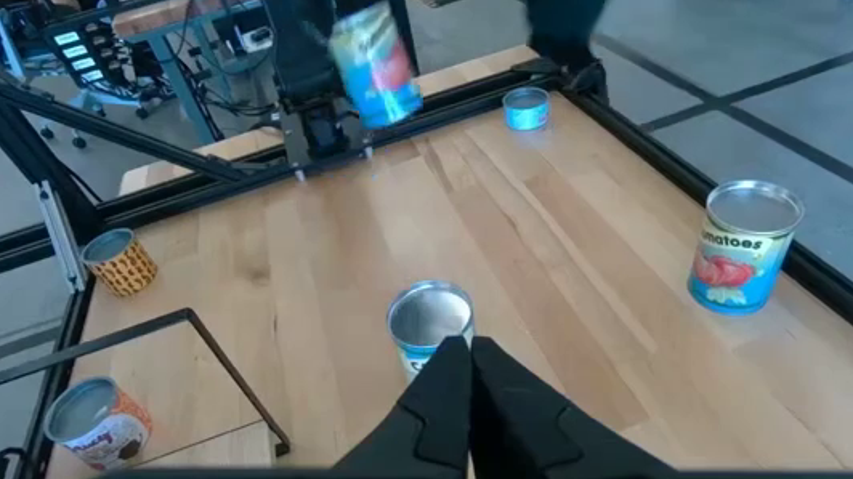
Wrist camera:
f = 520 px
[INFO] the blue can at (367, 48) major axis length (centimeters): 10.1
[INFO] width across the blue can at (367, 48) (centimeters): 6.4
